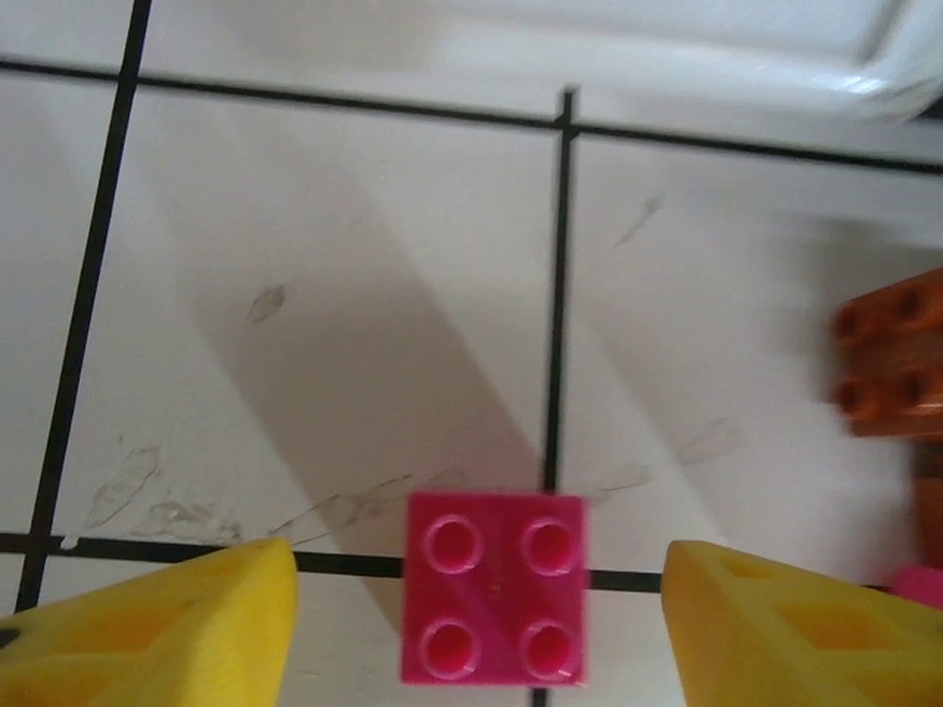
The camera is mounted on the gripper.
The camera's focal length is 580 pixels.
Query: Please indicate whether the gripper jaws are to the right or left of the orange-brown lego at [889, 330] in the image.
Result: left
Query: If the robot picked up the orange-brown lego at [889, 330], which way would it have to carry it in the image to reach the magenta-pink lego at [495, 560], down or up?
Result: down
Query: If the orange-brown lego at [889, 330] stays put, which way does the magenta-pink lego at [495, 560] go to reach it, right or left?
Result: right
